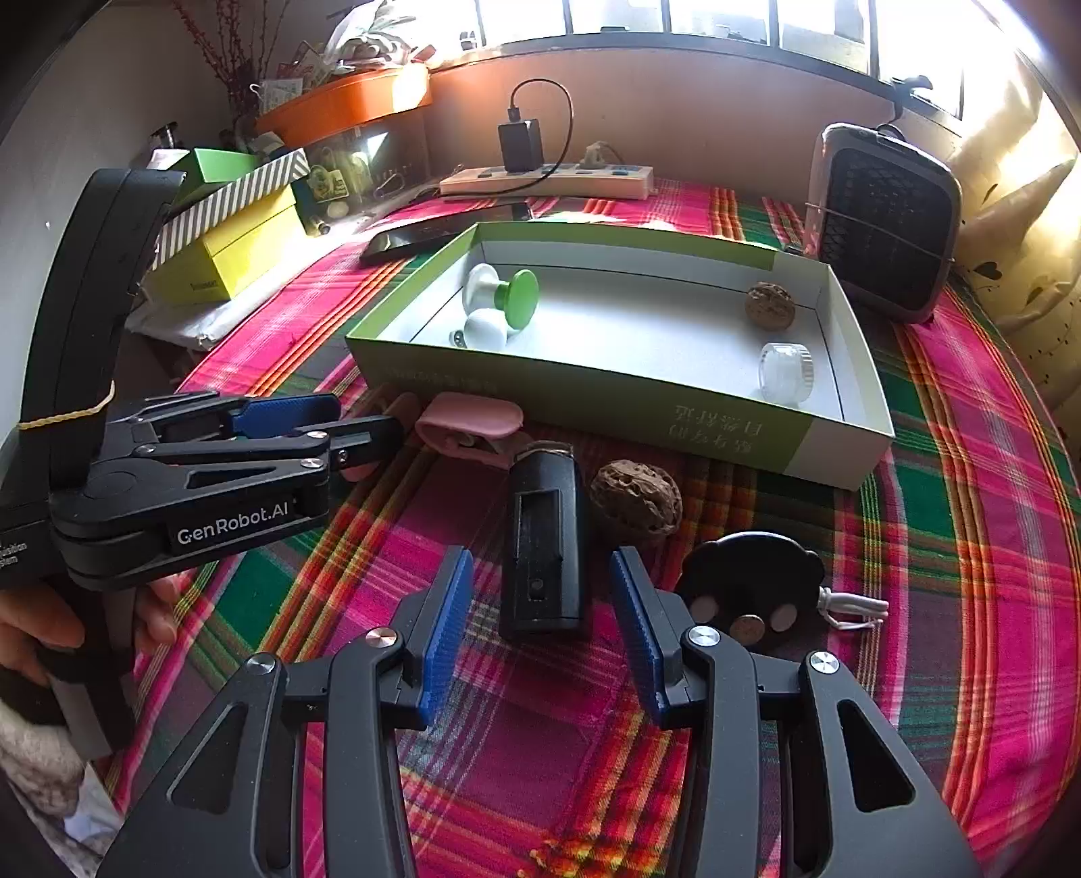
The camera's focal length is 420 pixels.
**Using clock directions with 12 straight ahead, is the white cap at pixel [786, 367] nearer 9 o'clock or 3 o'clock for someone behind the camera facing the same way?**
3 o'clock.

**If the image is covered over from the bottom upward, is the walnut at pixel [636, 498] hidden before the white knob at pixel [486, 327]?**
Yes.

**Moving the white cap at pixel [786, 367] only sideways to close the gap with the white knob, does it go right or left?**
Left.

